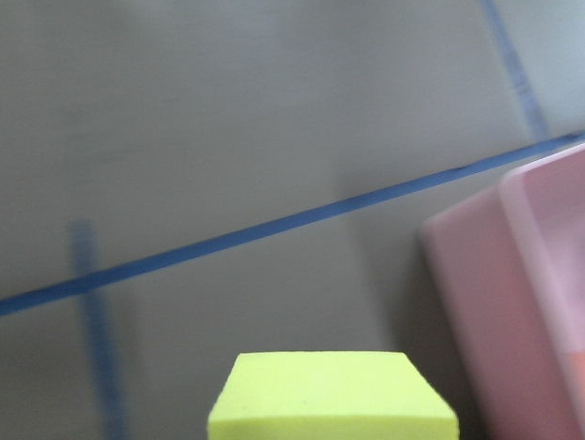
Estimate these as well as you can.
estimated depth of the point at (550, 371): 255 millimetres
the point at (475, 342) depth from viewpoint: 316 millimetres
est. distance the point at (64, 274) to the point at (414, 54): 330 millimetres
